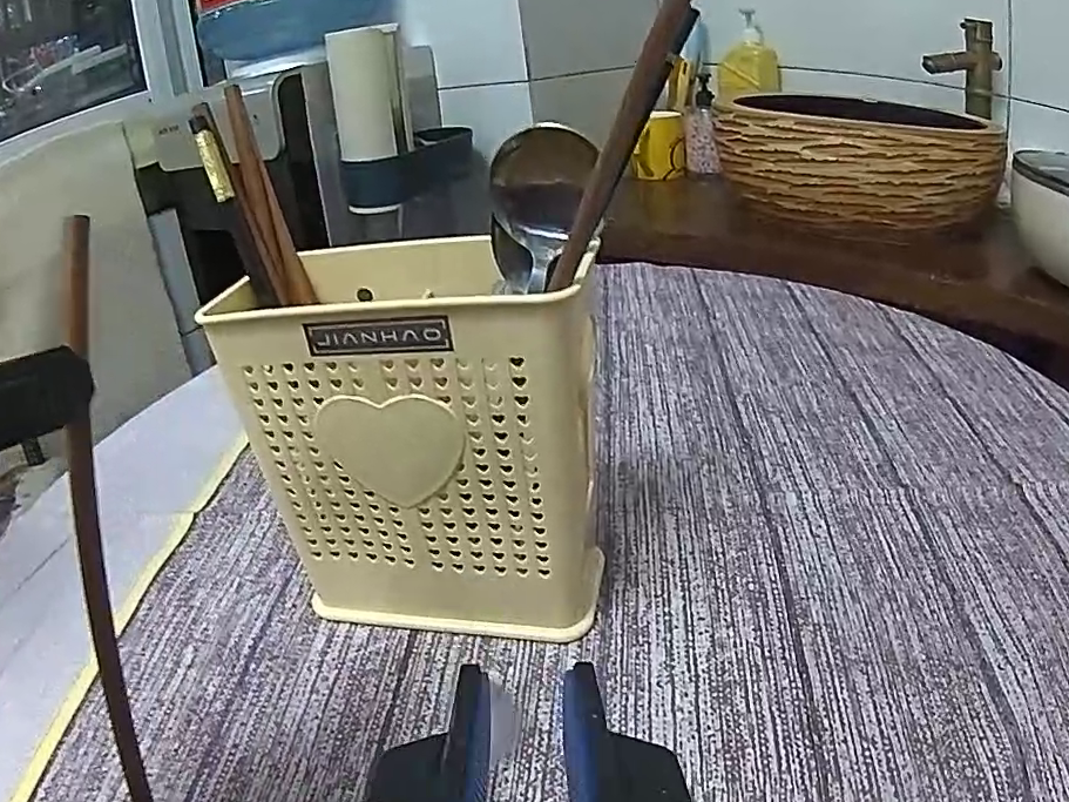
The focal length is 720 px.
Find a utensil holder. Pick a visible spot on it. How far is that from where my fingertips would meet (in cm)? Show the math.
Where the fingertips would meet: at (530, 703), depth: about 12.9 cm
Utensil holder: at (414, 416), depth: about 24.6 cm
Ahead = object depth - fingertip depth = 24.6 - 12.9 = 11.7 cm
Right of the fingertips: about -3.9 cm
Down from the fingertips: about -6.7 cm
Total distance = sqrt(ahead^2 + right^2 + down^2) = sqrt(11.7^2 + (-3.9)^2 + (-6.7)^2) = 14.0 cm
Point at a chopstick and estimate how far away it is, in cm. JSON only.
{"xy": [675, 18], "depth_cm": 15.6}
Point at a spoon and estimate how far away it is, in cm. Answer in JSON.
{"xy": [538, 172], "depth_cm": 23.0}
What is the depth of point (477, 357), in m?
0.227
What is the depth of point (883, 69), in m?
0.857
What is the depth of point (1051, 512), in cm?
32.5
